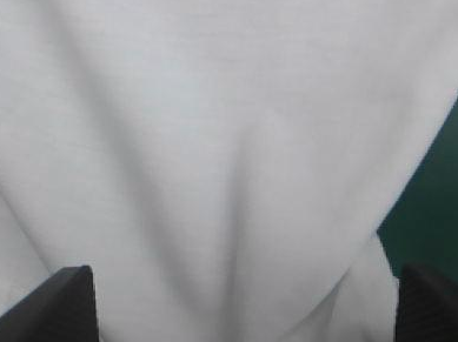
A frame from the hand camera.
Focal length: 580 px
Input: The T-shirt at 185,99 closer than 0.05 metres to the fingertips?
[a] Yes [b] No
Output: [b]
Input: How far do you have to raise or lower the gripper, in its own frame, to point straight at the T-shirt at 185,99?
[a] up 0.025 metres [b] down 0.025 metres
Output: [a]
